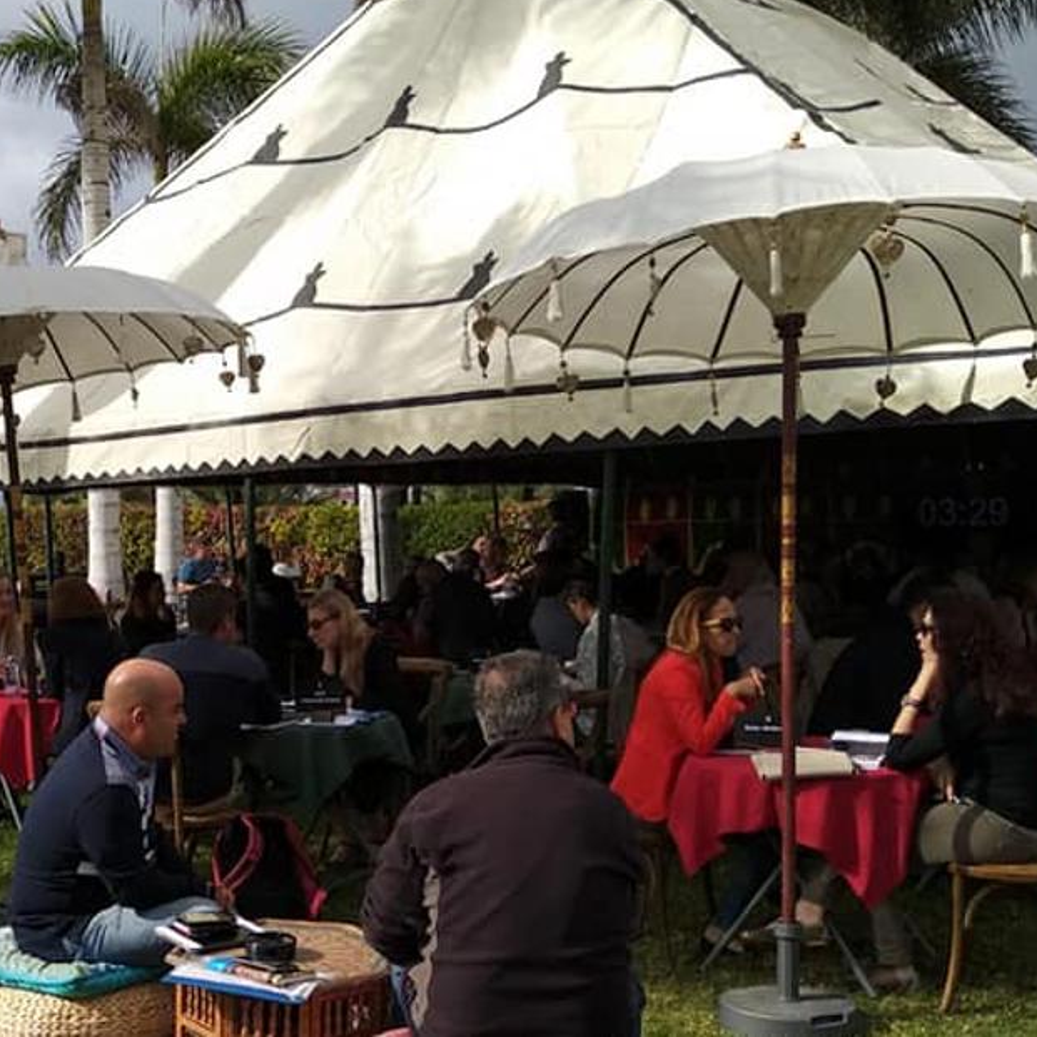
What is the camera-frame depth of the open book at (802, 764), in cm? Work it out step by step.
Edge pixels: (751, 767), (856, 760)
Physical size parallel to the image plane: about 37.5 cm
Size in pixels = sqrt((856 - 751)^2 + (767 - 760)^2) = 105 px
Focal length: about 1610 px
Distance from the camera = focal length * physical size / size in pixels = 1610 * 37.5 / 105 = 575.0 cm
